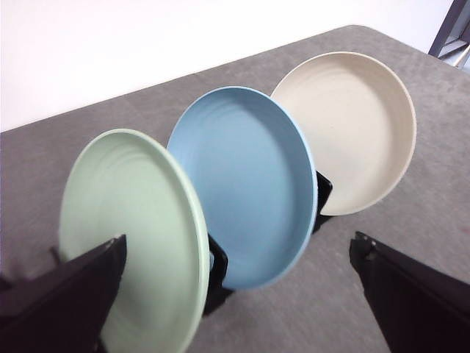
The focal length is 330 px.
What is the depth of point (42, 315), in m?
0.083
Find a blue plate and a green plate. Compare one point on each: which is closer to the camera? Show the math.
Blue plate: pixel (240, 148), depth ≈ 36.0 cm
Green plate: pixel (128, 187), depth ≈ 28.6 cm
Comparison: 28.6 < 36.0
Closer to the camera: green plate
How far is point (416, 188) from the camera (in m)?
0.518
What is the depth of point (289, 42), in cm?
83.8
